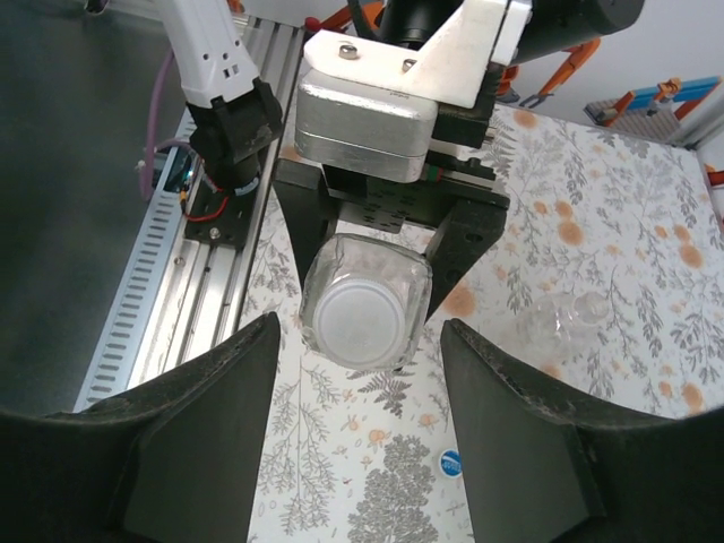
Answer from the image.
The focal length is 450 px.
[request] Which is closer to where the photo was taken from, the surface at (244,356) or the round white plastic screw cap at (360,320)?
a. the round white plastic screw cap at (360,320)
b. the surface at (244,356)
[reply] b
